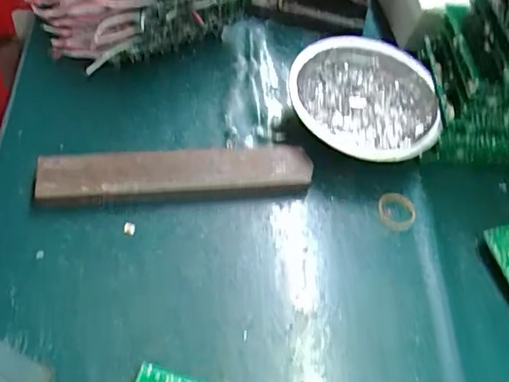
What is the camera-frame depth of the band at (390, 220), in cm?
40.0
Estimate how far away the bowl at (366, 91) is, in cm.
43.8
